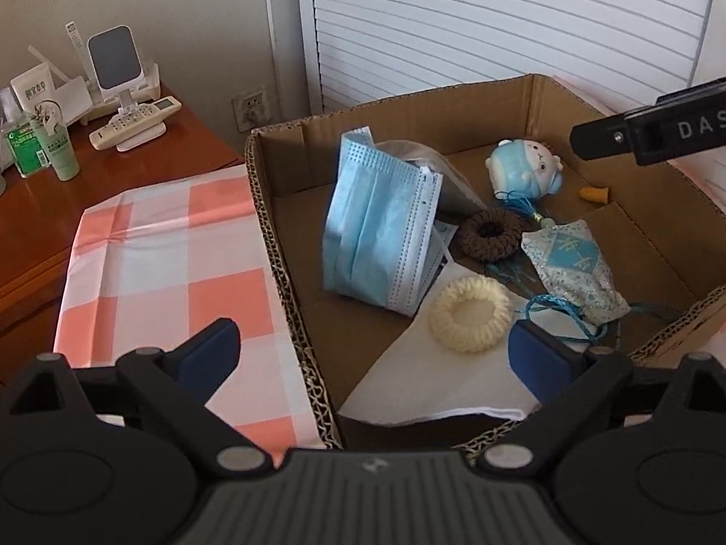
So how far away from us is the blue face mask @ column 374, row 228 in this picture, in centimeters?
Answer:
Looks like 25.3 cm.
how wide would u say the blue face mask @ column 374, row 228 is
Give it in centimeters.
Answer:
Something like 6.0 cm.
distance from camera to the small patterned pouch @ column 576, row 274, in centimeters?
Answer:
Roughly 24.0 cm from the viewpoint.
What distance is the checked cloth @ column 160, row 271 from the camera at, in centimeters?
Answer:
30.5 cm or so.
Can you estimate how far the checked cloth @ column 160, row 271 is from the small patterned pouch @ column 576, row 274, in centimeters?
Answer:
They're about 27.8 cm apart.
